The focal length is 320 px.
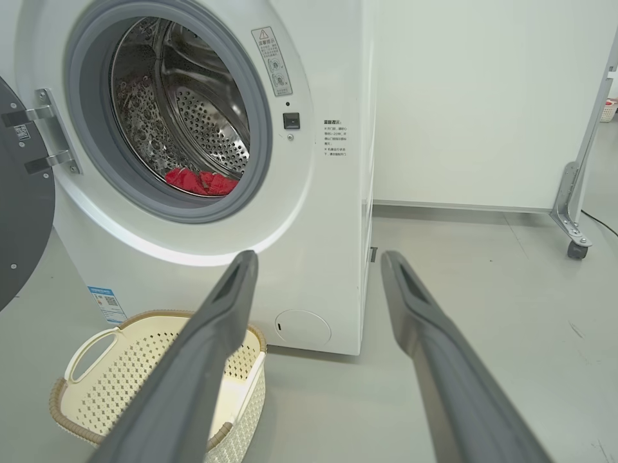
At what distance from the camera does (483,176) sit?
0.932m

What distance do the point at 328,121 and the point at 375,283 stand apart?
1.712 ft

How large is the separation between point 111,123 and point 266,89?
0.301m

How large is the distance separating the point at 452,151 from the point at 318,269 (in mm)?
642

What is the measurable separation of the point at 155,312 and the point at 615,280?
106.4cm

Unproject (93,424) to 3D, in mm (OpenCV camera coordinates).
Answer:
(-321, 288, 458)

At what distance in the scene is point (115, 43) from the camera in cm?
45.3

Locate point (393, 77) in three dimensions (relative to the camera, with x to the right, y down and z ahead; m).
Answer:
(0.222, -0.408, 0.836)

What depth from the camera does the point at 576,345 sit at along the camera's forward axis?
2.059ft

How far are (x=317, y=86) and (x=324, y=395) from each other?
1.618 feet

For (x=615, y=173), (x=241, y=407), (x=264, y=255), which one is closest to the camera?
(x=241, y=407)

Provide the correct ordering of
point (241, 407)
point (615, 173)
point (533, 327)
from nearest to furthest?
point (241, 407) → point (533, 327) → point (615, 173)

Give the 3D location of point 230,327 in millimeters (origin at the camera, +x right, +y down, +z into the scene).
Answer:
(-19, 23, 77)

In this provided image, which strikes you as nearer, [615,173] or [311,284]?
[311,284]

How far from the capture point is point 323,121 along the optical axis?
14.90 inches

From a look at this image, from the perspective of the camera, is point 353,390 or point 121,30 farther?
point 353,390

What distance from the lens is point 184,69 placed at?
730 millimetres

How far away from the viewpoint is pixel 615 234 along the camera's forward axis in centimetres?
94.2

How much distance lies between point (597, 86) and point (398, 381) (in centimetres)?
82.8

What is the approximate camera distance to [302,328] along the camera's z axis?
574mm

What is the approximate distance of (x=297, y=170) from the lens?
434 mm

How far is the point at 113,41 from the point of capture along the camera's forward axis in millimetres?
447

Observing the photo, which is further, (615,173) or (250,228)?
(615,173)
